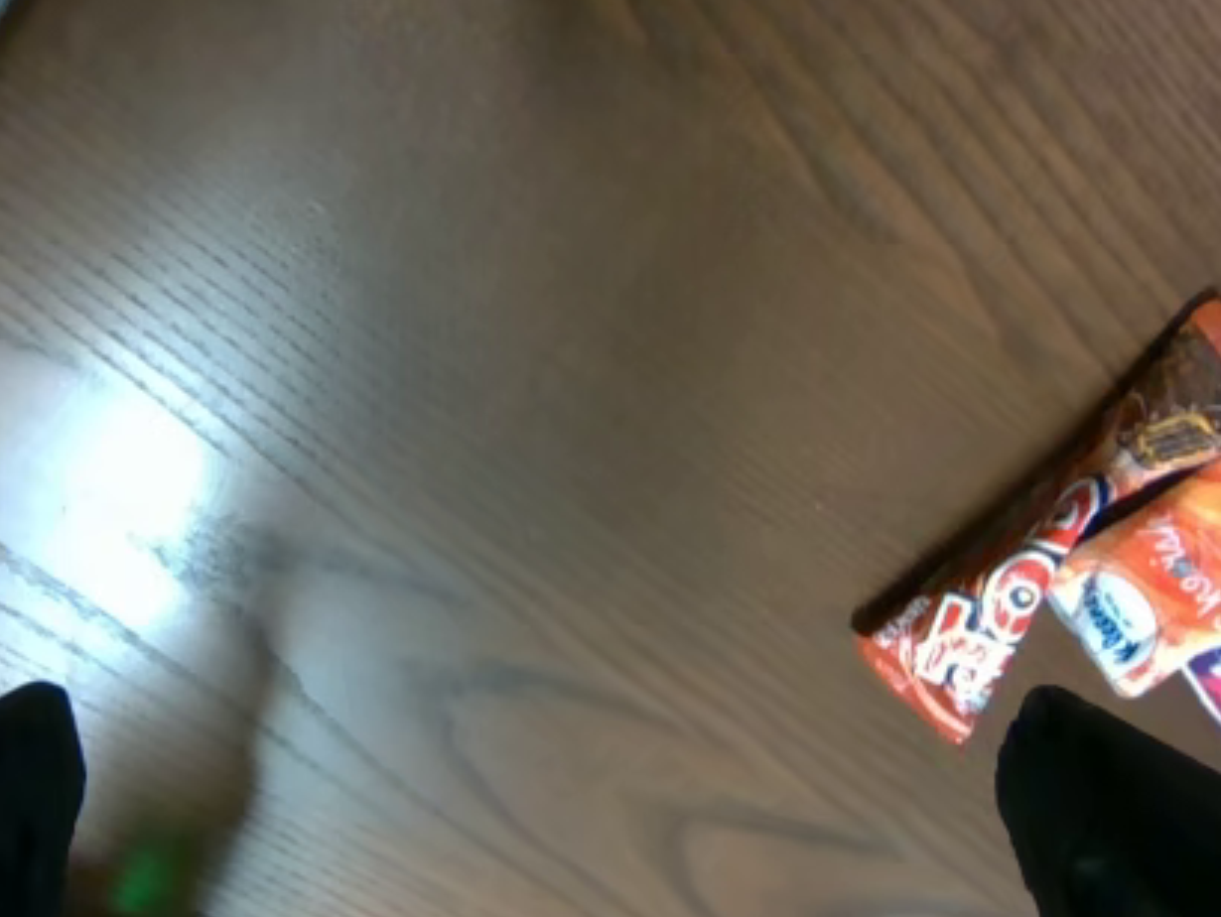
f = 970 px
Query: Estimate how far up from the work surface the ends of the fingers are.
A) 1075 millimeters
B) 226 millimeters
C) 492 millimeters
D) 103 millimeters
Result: B) 226 millimeters
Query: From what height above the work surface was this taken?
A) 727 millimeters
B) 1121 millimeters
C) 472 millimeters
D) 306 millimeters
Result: D) 306 millimeters
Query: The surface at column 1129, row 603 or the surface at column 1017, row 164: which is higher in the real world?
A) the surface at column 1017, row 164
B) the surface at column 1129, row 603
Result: B) the surface at column 1129, row 603
